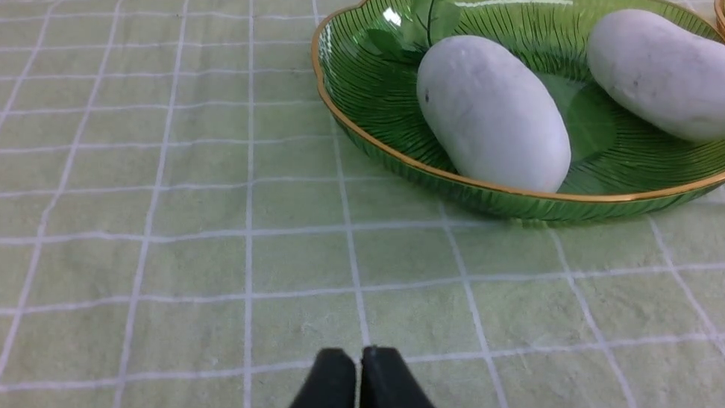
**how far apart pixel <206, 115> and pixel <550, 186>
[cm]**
~20.6 cm

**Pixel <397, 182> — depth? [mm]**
~356 mm

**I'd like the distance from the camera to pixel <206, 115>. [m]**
~0.401 m

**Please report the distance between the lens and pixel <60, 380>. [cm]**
~25.5 cm

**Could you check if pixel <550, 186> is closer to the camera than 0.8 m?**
yes

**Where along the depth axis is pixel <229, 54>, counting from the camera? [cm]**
~46.1 cm

